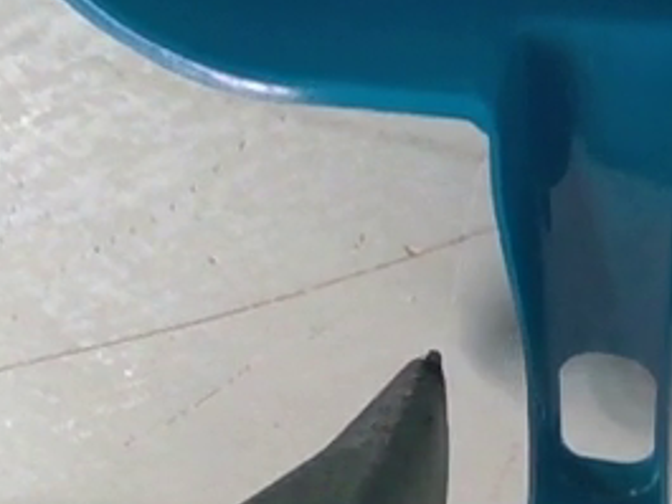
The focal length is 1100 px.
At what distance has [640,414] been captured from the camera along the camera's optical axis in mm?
140

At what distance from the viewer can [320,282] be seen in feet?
0.521

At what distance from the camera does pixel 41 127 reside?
0.510 feet

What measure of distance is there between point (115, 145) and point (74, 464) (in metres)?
0.071

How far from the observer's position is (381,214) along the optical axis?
0.148 meters

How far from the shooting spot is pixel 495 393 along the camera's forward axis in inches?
6.40

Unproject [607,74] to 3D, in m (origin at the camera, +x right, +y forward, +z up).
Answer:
(0.027, 0.107, 0.018)

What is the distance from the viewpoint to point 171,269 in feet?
0.541

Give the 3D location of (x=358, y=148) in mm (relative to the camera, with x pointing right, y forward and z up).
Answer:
(4, 142, 13)

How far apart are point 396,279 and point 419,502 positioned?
4.4cm

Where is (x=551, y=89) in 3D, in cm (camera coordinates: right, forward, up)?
(2.2, 10.9, 1.6)

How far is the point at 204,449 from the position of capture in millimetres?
189

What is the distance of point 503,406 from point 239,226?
47 millimetres

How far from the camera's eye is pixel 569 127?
111mm

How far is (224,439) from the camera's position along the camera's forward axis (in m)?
0.186
